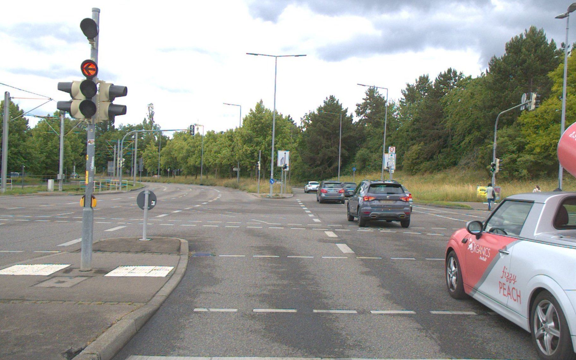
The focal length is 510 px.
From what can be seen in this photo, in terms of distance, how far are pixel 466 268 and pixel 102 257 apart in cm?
638

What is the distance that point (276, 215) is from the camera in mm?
22550

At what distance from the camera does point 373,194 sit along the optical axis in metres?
16.5

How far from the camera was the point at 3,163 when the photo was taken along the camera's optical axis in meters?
67.3

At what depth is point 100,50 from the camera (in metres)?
8.01

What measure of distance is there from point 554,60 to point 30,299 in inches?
2174

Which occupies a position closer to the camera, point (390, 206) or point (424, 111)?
point (390, 206)

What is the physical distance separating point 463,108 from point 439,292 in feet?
187

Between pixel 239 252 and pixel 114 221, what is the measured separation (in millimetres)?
8453

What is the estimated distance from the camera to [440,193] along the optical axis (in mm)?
40868

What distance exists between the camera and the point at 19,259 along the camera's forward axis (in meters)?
9.41

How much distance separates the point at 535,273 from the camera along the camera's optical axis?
4.64 metres

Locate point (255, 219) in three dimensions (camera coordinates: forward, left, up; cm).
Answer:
(1951, 124, -144)

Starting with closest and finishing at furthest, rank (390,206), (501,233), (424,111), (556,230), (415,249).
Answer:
(556,230) < (501,233) < (415,249) < (390,206) < (424,111)

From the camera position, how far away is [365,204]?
16590 millimetres

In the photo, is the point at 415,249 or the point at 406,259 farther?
the point at 415,249

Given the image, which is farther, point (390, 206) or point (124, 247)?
point (390, 206)

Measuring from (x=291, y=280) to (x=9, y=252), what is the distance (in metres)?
6.05

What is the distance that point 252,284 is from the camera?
290 inches

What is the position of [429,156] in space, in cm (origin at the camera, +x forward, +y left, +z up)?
(7172, -1989, 309)

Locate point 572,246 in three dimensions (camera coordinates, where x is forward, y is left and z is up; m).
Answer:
(4.30, -2.40, -0.54)

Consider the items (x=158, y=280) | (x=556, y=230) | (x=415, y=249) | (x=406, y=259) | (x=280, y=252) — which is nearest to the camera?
(x=556, y=230)

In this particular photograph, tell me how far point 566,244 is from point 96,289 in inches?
217
